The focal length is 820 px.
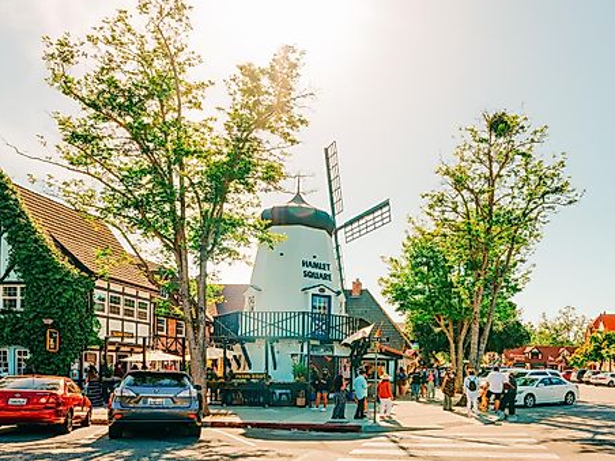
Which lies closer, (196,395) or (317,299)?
(196,395)

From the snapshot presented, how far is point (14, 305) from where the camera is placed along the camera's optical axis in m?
32.0

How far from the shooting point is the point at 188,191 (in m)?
26.0

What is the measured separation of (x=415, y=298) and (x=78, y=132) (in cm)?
2571

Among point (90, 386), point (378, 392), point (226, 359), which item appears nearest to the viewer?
point (378, 392)

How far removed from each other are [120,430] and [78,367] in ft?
51.1

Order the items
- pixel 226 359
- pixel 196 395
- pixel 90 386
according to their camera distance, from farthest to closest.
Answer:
pixel 226 359 > pixel 90 386 > pixel 196 395

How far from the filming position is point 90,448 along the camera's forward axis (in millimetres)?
15563

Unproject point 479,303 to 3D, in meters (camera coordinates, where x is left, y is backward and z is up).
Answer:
(-7.91, -37.18, -3.38)

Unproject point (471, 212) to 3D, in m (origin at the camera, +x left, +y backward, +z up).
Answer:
(-7.69, -37.90, 0.83)

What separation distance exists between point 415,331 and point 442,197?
28.3m

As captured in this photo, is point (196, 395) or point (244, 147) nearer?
point (196, 395)

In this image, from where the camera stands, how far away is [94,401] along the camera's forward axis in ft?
99.4

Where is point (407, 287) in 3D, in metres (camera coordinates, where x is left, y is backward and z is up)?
(-5.78, -46.96, -3.29)

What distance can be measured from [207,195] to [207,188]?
0.78ft

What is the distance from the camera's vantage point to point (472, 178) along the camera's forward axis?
37.6m

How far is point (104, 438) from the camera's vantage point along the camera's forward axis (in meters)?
17.6

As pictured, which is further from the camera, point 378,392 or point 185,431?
point 378,392

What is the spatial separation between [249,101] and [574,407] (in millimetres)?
18593

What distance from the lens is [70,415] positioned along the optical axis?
1888 centimetres

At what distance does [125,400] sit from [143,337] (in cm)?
1984

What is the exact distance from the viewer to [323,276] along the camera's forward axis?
38.8 meters

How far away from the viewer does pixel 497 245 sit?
37359 millimetres
